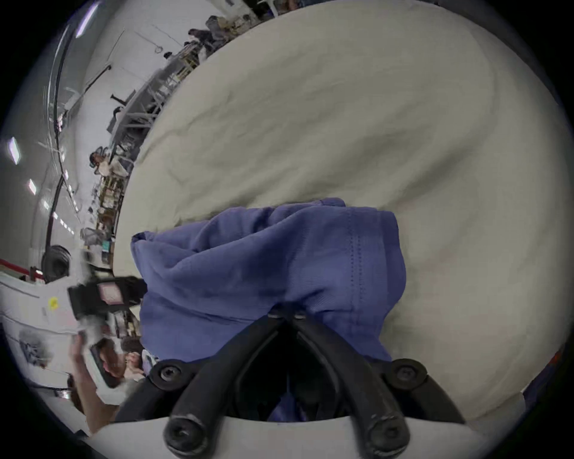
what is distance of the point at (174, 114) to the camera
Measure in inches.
Approximately 16.0 in.
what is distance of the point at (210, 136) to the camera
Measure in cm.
Depth: 21.7 cm.
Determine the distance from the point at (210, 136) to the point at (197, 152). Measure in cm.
3.2 cm or so.
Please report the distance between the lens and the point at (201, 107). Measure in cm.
Somewhere near 27.8 cm.
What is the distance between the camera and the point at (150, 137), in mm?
552 mm from the camera.
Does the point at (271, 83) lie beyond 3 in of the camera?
Yes
